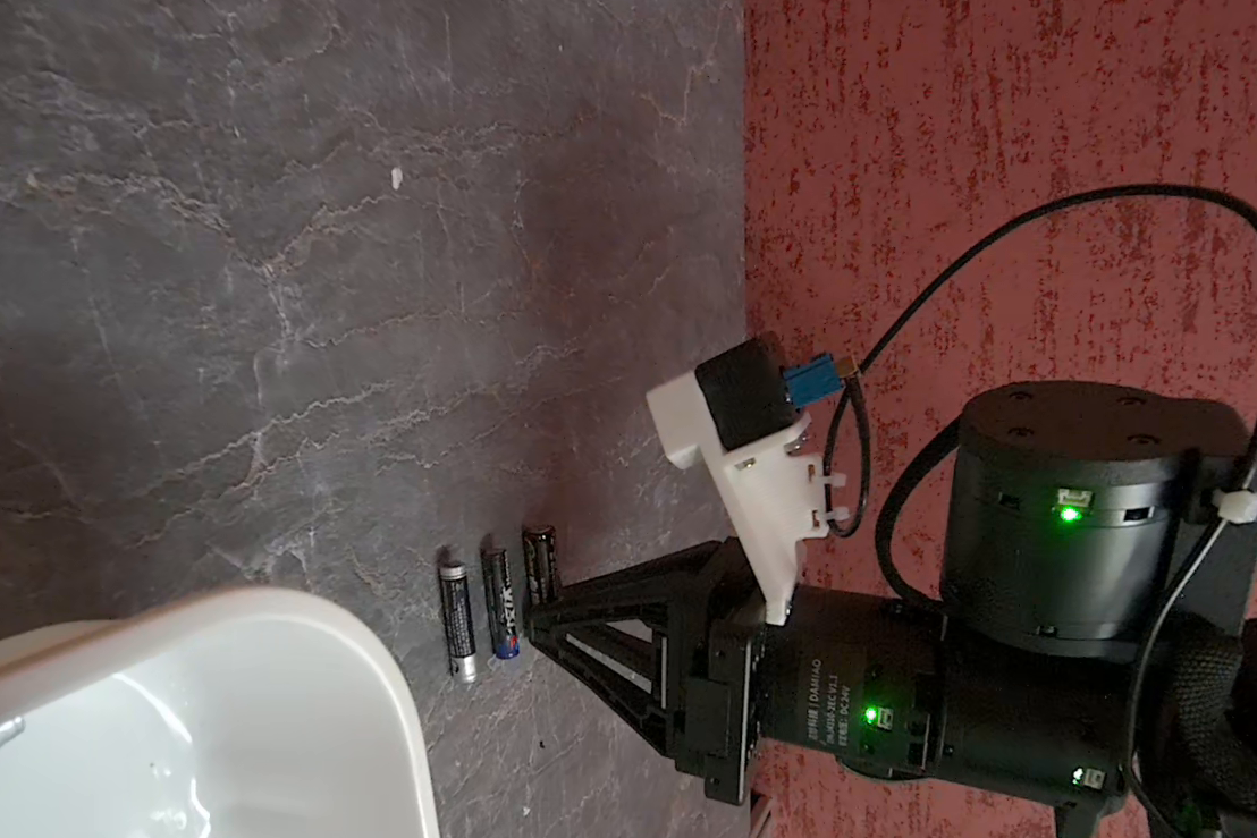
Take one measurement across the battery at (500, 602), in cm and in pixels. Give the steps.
Real span: about 4.3 cm
Opposite edges: (495, 548), (506, 659)
Apparent span = sqrt((506 - 495)^2 + (659 - 548)^2) = 112 px
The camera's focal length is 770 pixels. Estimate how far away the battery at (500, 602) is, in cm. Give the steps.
Distance = focal length * real span / apparent span = 770 * 4.3 / 112 = 29.6 cm
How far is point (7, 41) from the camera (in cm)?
15.5
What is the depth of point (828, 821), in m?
0.719
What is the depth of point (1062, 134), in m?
0.569
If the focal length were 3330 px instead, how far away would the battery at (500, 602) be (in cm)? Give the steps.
Distance = focal length * real span / apparent span = 3330 * 4.3 / 112 = 127.8 cm
